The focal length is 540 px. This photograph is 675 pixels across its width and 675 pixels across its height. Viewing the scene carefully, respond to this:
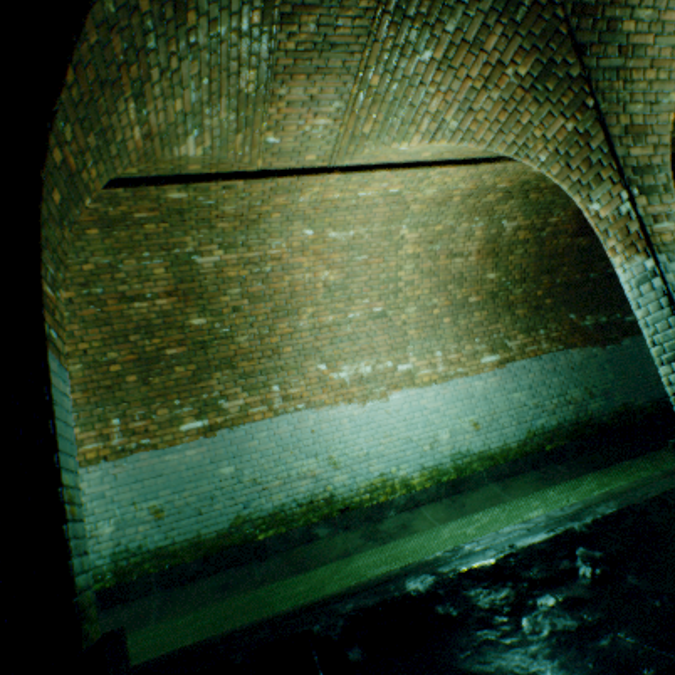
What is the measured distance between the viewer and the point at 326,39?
15.8 feet

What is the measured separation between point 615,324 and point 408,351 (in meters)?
4.48

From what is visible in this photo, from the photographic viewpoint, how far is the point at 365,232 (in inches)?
323

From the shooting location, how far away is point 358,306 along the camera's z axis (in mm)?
8801

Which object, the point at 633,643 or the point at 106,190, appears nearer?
the point at 633,643

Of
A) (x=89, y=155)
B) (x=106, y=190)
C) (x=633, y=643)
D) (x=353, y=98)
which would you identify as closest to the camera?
(x=633, y=643)

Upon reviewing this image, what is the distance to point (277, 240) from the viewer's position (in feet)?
25.8

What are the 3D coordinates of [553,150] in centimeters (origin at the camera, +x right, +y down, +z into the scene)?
(211, -182, 500)

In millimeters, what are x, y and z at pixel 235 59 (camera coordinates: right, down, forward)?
(-827, -2350, 4727)

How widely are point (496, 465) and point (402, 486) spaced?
1654 millimetres

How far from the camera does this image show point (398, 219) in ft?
26.9

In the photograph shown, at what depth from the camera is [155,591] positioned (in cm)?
730

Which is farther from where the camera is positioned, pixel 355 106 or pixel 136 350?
pixel 136 350

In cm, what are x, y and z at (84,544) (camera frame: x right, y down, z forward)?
(-140, 118, 327)

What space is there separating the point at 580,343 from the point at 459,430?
314 cm

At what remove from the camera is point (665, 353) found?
4415 millimetres

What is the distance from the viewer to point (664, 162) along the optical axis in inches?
181

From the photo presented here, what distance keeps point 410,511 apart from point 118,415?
14.4 feet

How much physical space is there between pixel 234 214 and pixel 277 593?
4.67 metres

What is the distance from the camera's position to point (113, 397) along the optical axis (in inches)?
313

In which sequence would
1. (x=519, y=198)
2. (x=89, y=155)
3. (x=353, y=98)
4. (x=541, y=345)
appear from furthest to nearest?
(x=541, y=345)
(x=519, y=198)
(x=353, y=98)
(x=89, y=155)

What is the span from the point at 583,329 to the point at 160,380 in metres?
7.53

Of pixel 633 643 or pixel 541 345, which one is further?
pixel 541 345
